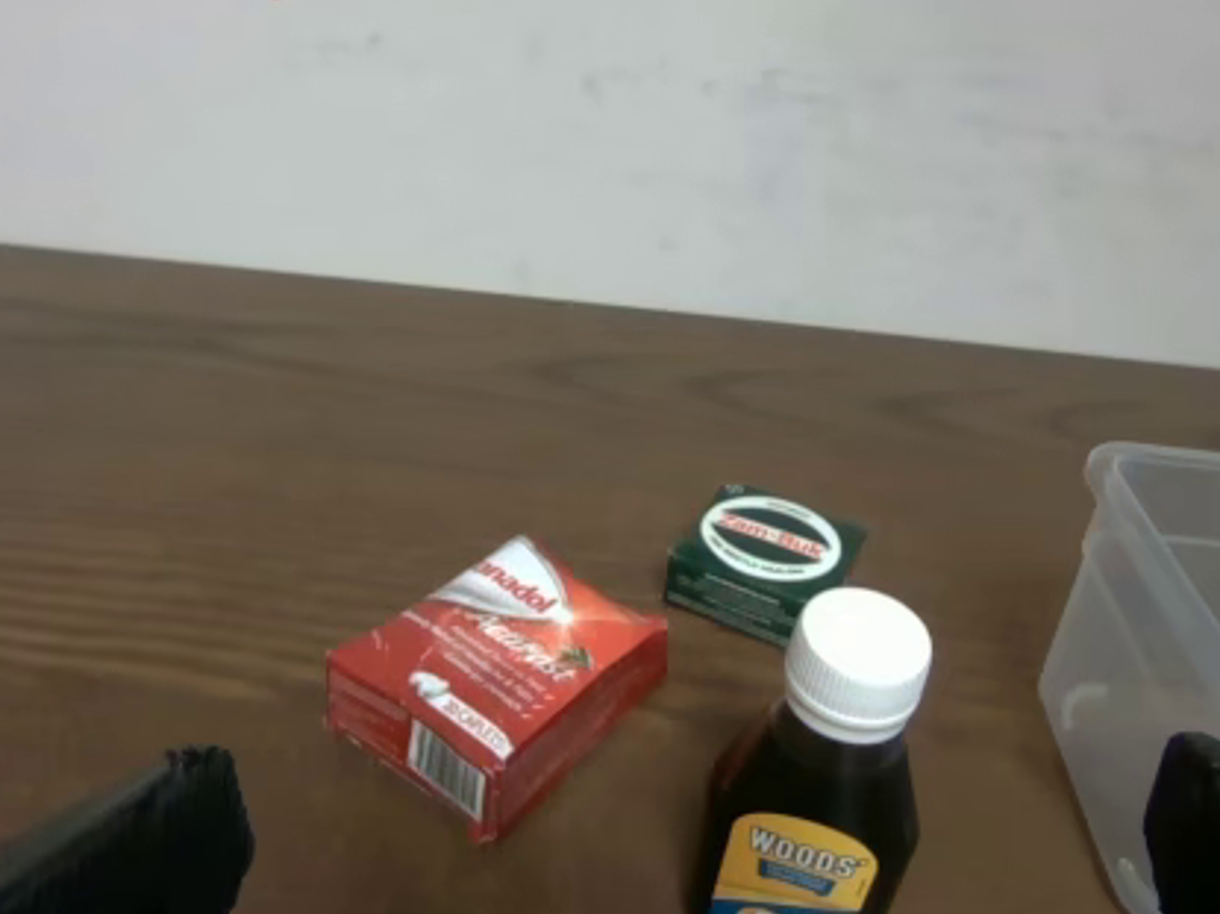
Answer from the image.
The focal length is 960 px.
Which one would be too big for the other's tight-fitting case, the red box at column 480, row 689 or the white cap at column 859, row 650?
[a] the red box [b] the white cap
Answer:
[a] the red box
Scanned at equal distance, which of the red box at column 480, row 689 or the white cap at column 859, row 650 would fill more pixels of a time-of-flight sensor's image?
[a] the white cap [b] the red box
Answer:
[b] the red box
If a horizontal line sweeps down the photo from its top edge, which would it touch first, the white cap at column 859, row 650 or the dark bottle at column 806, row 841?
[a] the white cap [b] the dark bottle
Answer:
[a] the white cap
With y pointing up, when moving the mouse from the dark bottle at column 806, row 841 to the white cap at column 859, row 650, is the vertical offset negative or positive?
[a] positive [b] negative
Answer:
[a] positive
